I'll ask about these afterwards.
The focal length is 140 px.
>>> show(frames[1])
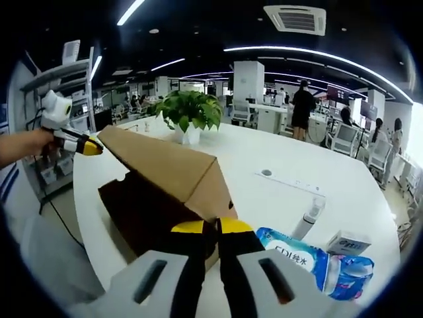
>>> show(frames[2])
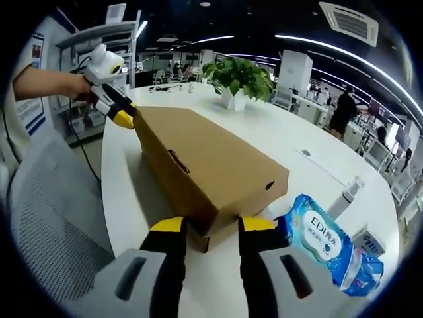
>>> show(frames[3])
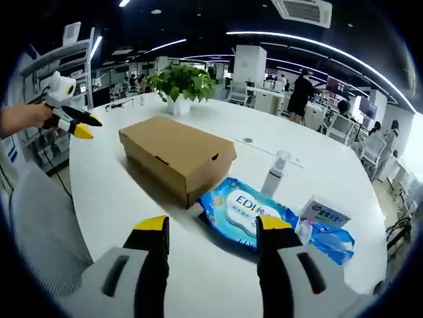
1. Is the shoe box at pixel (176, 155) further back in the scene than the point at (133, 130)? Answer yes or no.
no
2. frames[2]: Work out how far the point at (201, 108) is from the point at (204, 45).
approximately 675.7 cm
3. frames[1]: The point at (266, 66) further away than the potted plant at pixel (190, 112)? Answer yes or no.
yes
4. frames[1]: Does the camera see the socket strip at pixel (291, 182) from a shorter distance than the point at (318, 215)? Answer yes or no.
no
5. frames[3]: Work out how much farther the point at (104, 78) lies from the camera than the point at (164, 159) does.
approximately 389.1 cm
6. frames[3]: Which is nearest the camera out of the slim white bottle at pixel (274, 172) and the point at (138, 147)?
the slim white bottle at pixel (274, 172)
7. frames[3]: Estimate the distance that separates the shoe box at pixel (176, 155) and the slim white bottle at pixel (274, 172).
approximately 18.8 cm
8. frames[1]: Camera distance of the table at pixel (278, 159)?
approximately 60.3 cm
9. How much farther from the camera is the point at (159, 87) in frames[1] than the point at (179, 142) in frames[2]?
550.5 cm
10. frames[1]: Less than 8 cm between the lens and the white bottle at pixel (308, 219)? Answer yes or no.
no
